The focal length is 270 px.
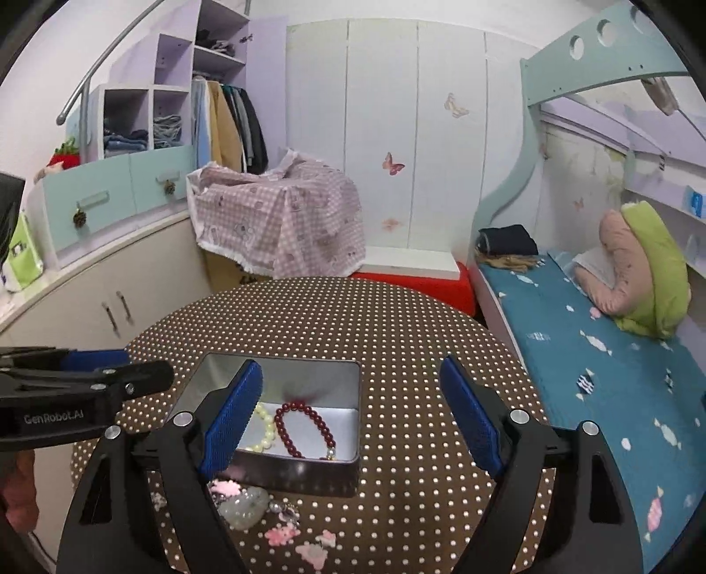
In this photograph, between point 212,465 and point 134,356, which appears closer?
point 212,465

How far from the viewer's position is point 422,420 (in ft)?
0.78

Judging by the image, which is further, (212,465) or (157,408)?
(157,408)

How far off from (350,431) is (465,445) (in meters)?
0.11

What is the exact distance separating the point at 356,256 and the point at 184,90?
48.02 inches

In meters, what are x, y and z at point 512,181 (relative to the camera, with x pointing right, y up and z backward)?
(0.943, 0.646, -1.267)

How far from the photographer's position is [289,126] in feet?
4.53

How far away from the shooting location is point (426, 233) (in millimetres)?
1569

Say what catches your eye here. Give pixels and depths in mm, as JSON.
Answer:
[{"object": "bed", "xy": [573, 335], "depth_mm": 754}]

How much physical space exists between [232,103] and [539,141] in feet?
5.59

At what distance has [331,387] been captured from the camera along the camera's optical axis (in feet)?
0.78

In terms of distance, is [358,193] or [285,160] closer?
[285,160]

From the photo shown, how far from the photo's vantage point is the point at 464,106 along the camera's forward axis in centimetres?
115.0

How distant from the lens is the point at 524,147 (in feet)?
3.77

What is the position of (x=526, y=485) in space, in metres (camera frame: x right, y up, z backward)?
(0.042, -0.046, -0.042)

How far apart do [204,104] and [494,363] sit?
1389 millimetres

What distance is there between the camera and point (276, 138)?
4.509 feet

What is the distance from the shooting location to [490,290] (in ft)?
3.70
